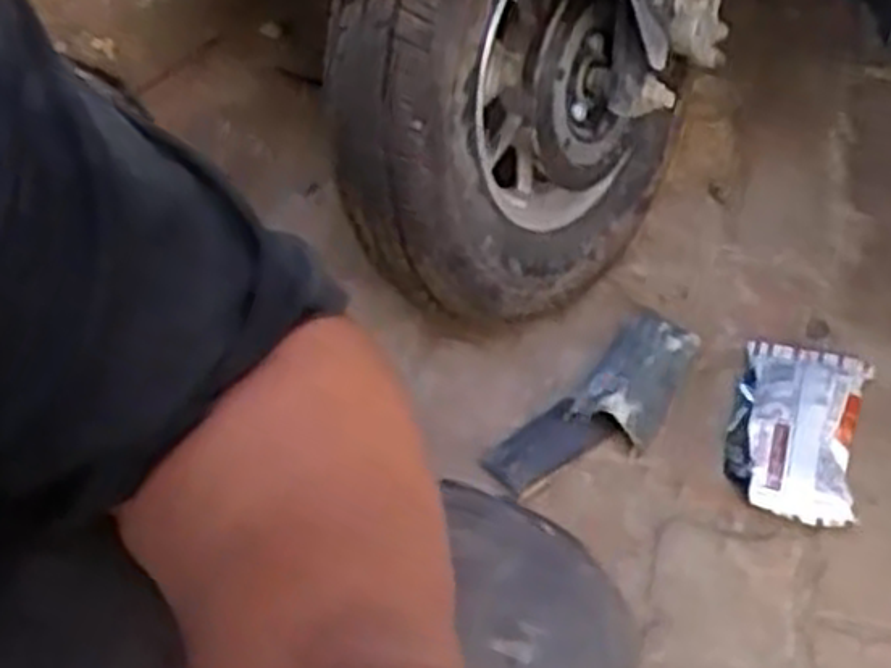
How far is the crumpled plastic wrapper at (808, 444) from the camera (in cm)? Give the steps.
Edge pixels: (818, 349), (790, 519)
Physical size ≈ 14.4 cm
Size in pixels = √((818 − 790)² + (519 − 349)²) = 172 px
Focal length ≈ 1190 px
Depth = focal length × physical size ÷ size in pixels = 1190 × 14.4 ÷ 172 = 99.6 cm
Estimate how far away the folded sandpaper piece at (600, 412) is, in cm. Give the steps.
Edge pixels: (515, 498), (692, 332)
Physical size ≈ 20.5 cm
Size in pixels = √((692 − 515)² + (498 − 332)²) = 243 px
Depth = focal length × physical size ÷ size in pixels = 1190 × 20.5 ÷ 243 = 100.4 cm
